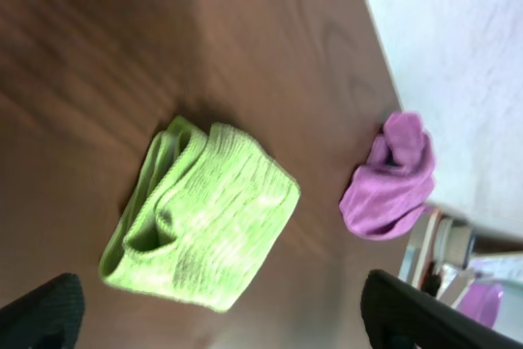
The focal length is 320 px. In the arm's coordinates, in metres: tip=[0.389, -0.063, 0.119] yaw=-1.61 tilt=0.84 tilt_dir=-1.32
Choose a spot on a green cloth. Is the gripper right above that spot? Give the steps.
Green cloth: pixel (208, 211)
Where the gripper would land: (51, 195)
Error right in the picture ≈ 0.086 m
Error up in the picture ≈ -0.022 m
Picture right, in the arm's axes = (cos(yaw), sin(yaw)) = (cos(-1.61), sin(-1.61)) = (-0.039, -0.999)
Picture up, in the arm's axes = (-sin(yaw), cos(yaw)) = (0.999, -0.039)
Move = error right × picture right + error up × picture up = 0.086 × (-0.039, -0.999) + (-0.022) × (0.999, -0.039) = (-0.025, -0.085) m
New position = tip + move = (0.389, -0.063) + (-0.025, -0.085) = (0.364, -0.148) m
Distance to move = √((-0.025)² + (-0.085)²) = 0.089 m
Lined up (within 0.02 m)? 0.089 ≥ 0.02, so no
